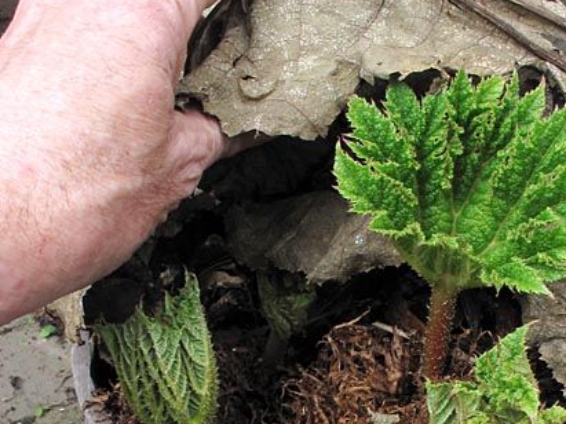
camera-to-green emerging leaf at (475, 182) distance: 0.77 m
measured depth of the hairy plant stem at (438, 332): 0.82 m
